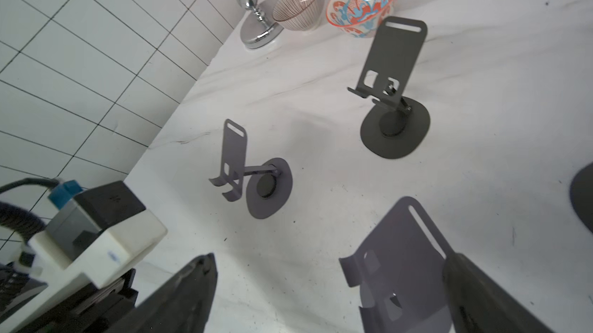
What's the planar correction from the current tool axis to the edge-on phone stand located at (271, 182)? Left: 8.4 cm; down: 13.0 cm
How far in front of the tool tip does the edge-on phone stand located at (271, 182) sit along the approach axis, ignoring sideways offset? 22.0 cm
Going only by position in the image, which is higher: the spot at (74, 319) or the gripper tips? The gripper tips
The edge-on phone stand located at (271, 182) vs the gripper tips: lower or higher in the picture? Higher
